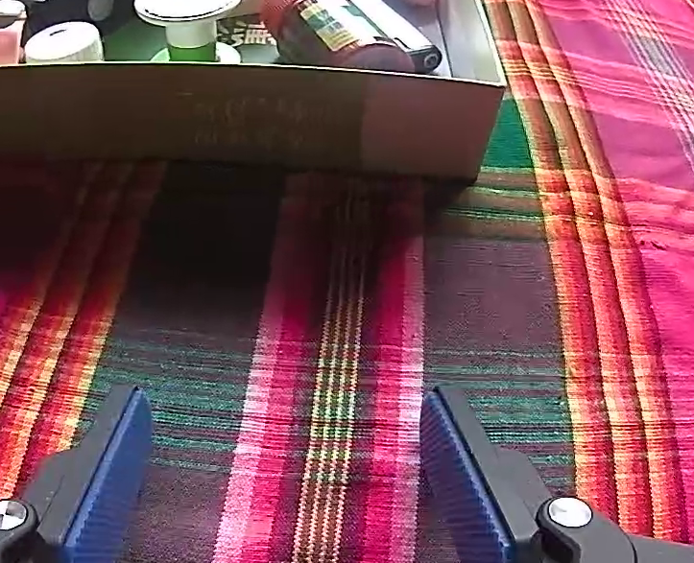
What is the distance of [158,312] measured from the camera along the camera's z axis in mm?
140

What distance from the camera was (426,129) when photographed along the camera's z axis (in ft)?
0.519

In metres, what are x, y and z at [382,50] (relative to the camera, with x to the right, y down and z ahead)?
(0.011, -0.066, 0.159)

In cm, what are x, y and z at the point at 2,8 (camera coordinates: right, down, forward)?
(-12.6, -10.1, 17.4)

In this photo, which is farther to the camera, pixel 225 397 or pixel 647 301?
pixel 647 301

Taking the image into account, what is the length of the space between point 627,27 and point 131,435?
27.9cm

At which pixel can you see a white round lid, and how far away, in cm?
[63, 43], 17.1 cm

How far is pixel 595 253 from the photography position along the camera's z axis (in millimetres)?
161

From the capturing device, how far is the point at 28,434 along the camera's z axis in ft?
0.384

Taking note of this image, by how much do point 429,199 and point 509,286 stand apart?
1.38 inches

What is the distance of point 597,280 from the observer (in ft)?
0.509

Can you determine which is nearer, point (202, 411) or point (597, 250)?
point (202, 411)

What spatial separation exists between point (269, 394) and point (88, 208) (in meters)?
0.078

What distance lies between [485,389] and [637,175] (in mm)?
102

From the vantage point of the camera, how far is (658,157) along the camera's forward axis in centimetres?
19.0

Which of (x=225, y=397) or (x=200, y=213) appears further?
(x=200, y=213)

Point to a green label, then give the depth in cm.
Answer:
(332, 24), 16.2 cm

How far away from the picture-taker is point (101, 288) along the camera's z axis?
0.142 m

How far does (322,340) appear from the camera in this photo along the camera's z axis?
139 millimetres
